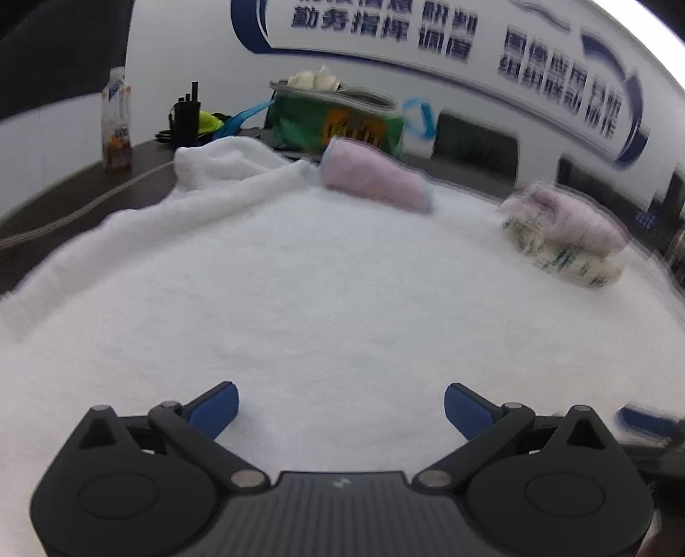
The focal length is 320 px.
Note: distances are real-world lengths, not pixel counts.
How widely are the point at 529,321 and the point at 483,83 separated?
8.416 ft

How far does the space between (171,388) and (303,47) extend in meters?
2.604

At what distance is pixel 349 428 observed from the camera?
159mm

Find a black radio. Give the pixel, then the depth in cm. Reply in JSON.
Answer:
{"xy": [187, 114], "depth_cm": 52.2}

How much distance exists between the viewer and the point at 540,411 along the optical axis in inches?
7.27

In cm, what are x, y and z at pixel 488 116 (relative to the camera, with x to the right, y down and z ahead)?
(114.7, -156.2, 202.3)

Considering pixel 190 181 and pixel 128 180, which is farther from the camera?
pixel 128 180

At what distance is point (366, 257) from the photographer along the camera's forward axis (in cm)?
30.1

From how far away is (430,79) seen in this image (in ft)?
6.228

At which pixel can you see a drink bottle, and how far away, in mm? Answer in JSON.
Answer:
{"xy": [117, 122], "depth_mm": 398}

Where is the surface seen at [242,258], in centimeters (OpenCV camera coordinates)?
(-8.8, -4.6, 26.5)

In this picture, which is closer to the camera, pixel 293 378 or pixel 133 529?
pixel 133 529

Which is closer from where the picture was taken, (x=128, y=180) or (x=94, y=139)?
(x=128, y=180)

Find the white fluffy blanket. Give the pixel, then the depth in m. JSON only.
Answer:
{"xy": [321, 300], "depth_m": 0.238}

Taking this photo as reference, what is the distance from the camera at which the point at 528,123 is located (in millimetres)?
1992

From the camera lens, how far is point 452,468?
6.3 cm

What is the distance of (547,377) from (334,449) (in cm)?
17.8

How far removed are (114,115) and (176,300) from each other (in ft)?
1.620

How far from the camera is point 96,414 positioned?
0.071 m

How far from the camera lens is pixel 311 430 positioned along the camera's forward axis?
6.08 inches

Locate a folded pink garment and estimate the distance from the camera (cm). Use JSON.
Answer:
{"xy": [375, 180], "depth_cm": 41.9}
